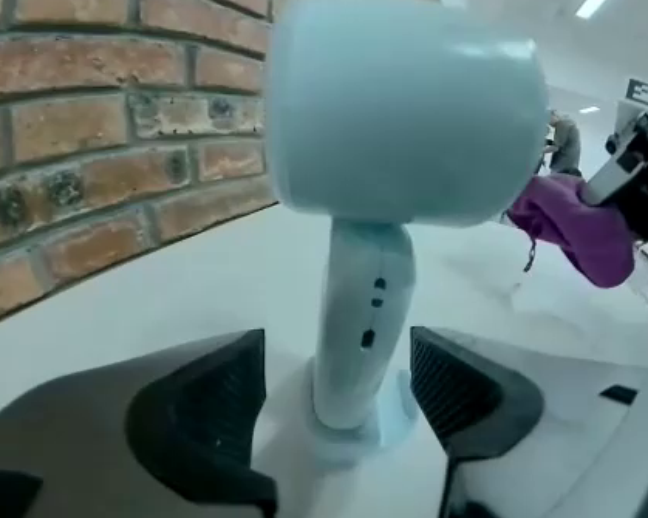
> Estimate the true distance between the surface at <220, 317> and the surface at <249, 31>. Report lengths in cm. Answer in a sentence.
From the surface at <220, 317> to the surface at <249, 31> it is 35.7 centimeters.
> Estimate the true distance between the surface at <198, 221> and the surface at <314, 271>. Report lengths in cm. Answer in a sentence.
From the surface at <198, 221> to the surface at <314, 271> it is 16.8 centimeters.
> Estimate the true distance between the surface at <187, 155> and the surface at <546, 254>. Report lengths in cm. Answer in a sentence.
From the surface at <187, 155> to the surface at <546, 254> it is 55.7 centimeters.
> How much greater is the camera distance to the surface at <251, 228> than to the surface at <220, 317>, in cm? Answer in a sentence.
The distance from the camera to the surface at <251, 228> exceeds that to the surface at <220, 317> by 13.3 centimeters.
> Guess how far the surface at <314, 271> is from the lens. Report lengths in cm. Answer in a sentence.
Seen from the camera, the surface at <314, 271> lies at a depth of 26.8 centimeters.
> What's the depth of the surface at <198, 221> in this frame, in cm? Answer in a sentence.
Seen from the camera, the surface at <198, 221> lies at a depth of 28.8 centimeters.
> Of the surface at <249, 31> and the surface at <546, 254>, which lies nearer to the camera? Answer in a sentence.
Weighing the surface at <249, 31> against the surface at <546, 254> for camera distance, the nearer is the surface at <249, 31>.
